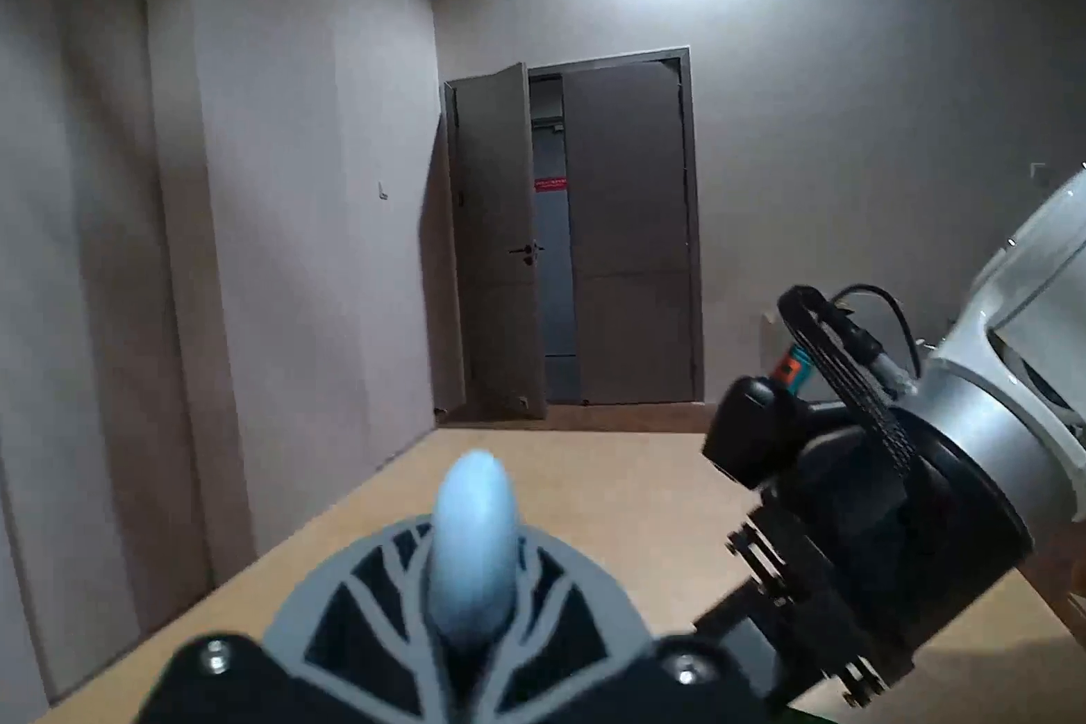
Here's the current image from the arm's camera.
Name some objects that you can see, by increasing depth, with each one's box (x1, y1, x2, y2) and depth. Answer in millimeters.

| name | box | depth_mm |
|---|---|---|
| gray door | [564, 62, 698, 404] | 4216 |
| gray door | [450, 64, 545, 417] | 4426 |

